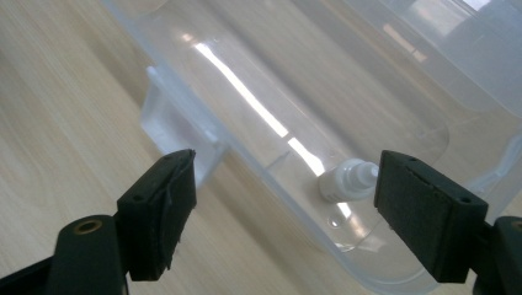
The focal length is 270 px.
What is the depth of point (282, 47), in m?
0.277
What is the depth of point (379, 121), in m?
0.260
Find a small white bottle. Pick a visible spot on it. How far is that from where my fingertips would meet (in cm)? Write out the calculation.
Where the fingertips would meet: at (281, 162), depth: about 11.2 cm
Small white bottle: at (349, 180), depth: about 18.3 cm
Forward = object depth - fingertip depth = 18.3 - 11.2 = 7.1 cm
Right of the fingertips: about 5.2 cm
Down from the fingertips: about 1.6 cm
Distance = sqrt(forward^2 + right^2 + down^2) = sqrt(7.1^2 + 5.2^2 + 1.6^2) = 8.9 cm
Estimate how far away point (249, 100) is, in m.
0.261
